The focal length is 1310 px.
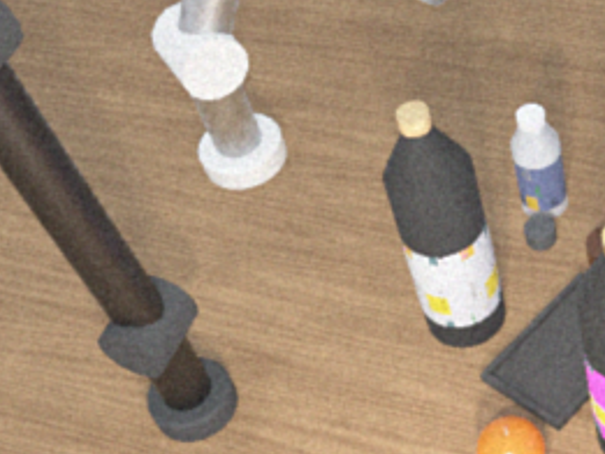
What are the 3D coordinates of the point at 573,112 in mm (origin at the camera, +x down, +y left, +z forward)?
(-142, -329, 1579)

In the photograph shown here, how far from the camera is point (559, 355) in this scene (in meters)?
1.351

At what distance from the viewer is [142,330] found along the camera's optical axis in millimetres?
1285

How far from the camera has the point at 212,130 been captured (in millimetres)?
1592

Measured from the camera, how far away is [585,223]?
1462mm

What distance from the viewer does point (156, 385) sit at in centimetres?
136.4

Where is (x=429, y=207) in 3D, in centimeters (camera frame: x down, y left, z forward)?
(-1.9, -11.9, 122.5)

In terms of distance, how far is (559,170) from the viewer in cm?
143.7

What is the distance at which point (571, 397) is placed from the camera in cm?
131.4

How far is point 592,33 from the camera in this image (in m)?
1.661

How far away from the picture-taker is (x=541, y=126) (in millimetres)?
1391
